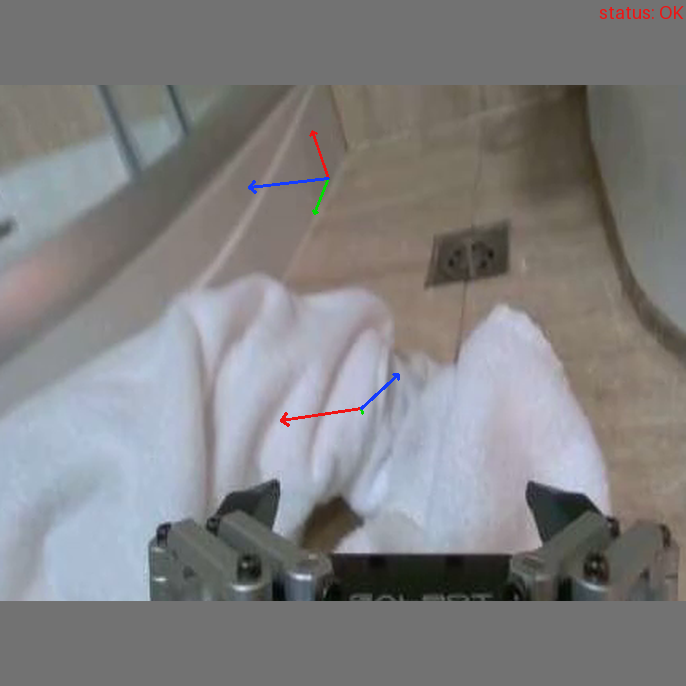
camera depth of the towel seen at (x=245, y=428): 39.5 cm
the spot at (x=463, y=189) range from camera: 75.7 cm
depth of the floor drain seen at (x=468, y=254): 64.6 cm
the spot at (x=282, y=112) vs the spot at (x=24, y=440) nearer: the spot at (x=24, y=440)
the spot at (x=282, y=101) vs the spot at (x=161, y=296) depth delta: 24.3 cm
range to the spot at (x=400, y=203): 79.9 cm
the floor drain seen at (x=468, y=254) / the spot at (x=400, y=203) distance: 18.6 cm
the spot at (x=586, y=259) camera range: 55.7 cm
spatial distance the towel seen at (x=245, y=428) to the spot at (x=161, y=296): 25.8 cm
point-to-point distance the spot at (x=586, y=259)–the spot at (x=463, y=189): 24.2 cm
